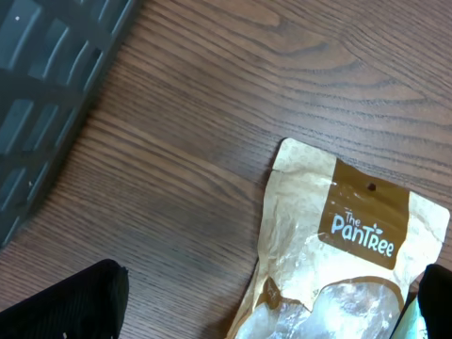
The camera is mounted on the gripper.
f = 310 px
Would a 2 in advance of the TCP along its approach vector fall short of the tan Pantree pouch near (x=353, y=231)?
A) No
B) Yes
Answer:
B) Yes
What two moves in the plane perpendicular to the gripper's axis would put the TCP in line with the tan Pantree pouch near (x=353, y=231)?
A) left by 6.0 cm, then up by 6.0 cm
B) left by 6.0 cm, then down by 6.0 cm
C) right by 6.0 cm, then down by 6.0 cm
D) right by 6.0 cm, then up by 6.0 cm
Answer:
C) right by 6.0 cm, then down by 6.0 cm
